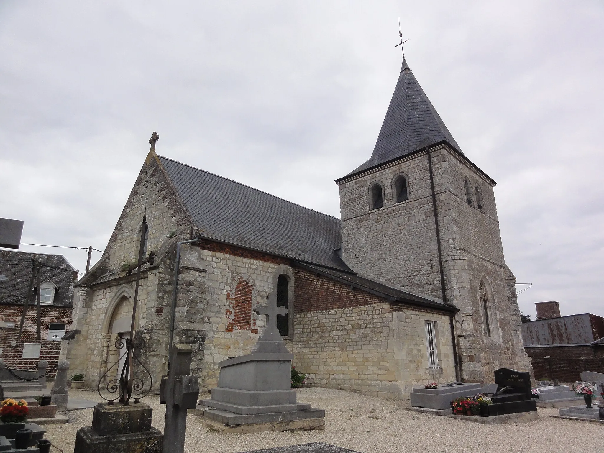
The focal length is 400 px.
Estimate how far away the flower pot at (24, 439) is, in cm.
427.3
